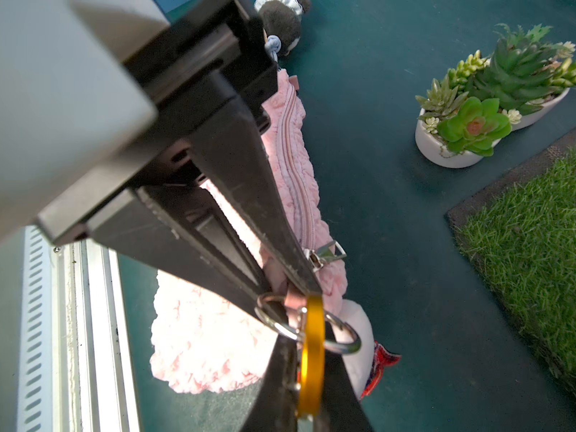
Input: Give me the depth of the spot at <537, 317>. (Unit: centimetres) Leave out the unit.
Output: 20.8
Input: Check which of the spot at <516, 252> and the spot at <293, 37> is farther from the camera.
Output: spot at <293, 37>
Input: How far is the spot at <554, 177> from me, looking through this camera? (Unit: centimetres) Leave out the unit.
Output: 24.2
